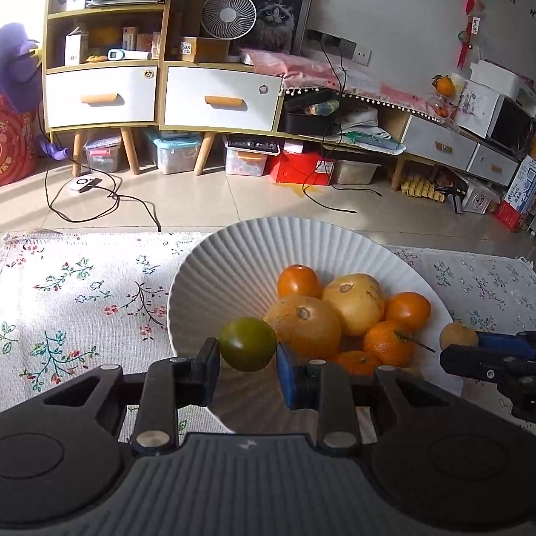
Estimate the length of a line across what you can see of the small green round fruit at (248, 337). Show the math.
Physical size ≈ 2.6 cm
Edge pixels: (248, 317), (248, 372)
Size in pixels = 372 − 317 = 55 px
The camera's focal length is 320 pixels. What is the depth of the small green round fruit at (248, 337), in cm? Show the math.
Distance = focal length × physical size / size in pixels = 320 × 2.6 / 55 = 15.1 cm
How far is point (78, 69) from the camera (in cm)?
67.1
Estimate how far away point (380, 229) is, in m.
0.994
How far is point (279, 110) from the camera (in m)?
0.912
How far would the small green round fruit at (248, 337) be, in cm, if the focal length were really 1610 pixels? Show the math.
Distance = focal length × physical size / size in pixels = 1610 × 2.6 / 55 = 76.1 cm
